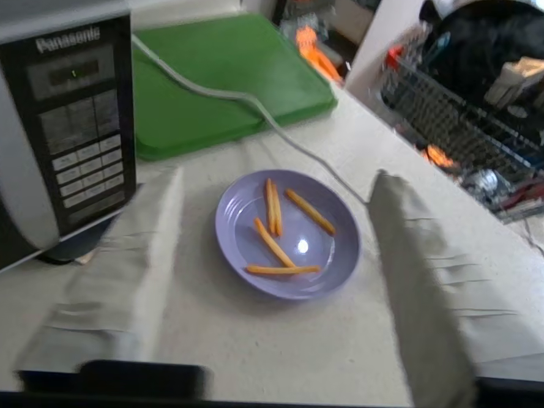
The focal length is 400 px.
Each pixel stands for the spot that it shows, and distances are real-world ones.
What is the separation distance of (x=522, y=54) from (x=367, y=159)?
672 mm

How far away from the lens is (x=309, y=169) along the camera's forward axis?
2.119 ft

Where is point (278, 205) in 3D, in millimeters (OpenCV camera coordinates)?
(8, 2, 574)

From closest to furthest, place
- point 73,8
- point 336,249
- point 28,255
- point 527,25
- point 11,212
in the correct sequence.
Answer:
point 73,8 → point 11,212 → point 28,255 → point 336,249 → point 527,25

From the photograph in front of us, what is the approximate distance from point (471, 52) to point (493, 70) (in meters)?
0.073

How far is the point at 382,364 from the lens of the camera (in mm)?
493

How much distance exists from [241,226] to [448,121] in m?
0.853

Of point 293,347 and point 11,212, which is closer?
point 11,212

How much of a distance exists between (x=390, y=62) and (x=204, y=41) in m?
0.699

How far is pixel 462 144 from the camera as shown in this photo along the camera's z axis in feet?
3.783

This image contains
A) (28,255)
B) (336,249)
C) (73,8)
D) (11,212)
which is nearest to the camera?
(73,8)

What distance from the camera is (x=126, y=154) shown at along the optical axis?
39.8 centimetres

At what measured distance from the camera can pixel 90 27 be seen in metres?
0.266

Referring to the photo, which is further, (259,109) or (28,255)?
(259,109)

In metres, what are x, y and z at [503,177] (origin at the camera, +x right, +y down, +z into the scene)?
(0.619, -0.073, 1.114)

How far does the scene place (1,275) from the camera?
42.4cm

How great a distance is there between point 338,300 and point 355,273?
0.169 feet

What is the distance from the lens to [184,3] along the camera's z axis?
774 millimetres

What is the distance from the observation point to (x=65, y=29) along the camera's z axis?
254 millimetres

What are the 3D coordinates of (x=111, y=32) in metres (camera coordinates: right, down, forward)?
(-0.118, -0.126, 0.280)

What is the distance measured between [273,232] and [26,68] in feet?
1.199

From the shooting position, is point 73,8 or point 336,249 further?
point 336,249

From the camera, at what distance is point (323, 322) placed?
50.3 cm
